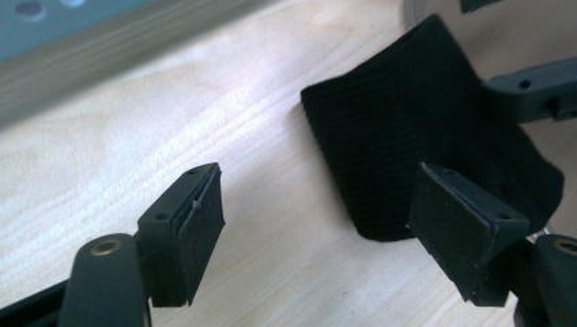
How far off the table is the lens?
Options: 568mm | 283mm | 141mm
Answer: 141mm
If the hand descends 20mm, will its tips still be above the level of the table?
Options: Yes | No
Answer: Yes
